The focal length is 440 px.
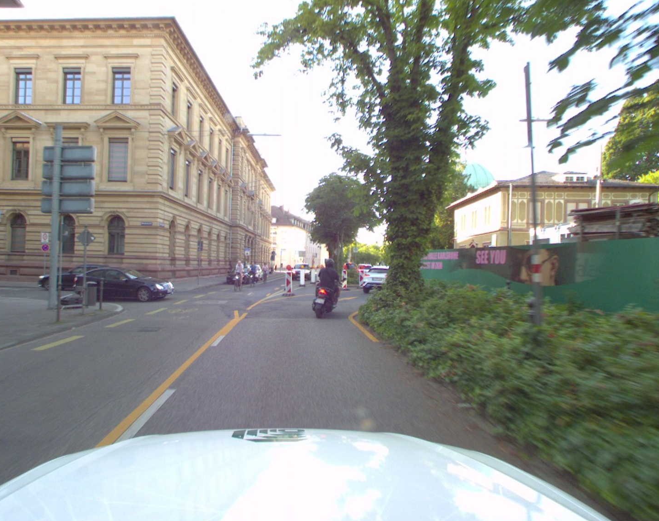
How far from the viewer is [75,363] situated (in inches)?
262

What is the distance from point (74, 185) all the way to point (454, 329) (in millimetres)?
12285

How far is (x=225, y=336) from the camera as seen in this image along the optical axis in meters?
9.27

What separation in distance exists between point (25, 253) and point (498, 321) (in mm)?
28513

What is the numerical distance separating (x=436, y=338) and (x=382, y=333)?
276cm

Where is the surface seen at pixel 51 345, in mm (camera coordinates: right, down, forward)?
(-5545, 1674, 8080)

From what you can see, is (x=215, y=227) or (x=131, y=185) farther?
(x=215, y=227)

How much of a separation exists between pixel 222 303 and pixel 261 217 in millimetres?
58984

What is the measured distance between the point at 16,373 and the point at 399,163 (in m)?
9.12

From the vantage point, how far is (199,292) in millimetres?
22986

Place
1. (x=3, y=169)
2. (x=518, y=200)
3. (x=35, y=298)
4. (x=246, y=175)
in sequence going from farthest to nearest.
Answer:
1. (x=246, y=175)
2. (x=518, y=200)
3. (x=3, y=169)
4. (x=35, y=298)

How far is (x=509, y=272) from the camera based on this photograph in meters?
12.0

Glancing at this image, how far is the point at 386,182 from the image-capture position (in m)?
12.7

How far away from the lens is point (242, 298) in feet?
62.8

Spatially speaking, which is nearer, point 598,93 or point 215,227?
point 598,93

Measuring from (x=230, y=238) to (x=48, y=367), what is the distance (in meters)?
42.6

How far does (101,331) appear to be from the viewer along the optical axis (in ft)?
32.9

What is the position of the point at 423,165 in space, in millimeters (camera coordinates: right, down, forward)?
(2286, -2415, 11933)

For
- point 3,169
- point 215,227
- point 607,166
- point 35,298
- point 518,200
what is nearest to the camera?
point 607,166

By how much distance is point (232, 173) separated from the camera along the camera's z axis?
4850 centimetres

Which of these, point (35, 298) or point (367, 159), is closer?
point (367, 159)

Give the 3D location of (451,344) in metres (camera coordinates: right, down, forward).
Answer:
(1.54, 1.09, 6.18)

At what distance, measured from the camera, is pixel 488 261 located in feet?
42.3
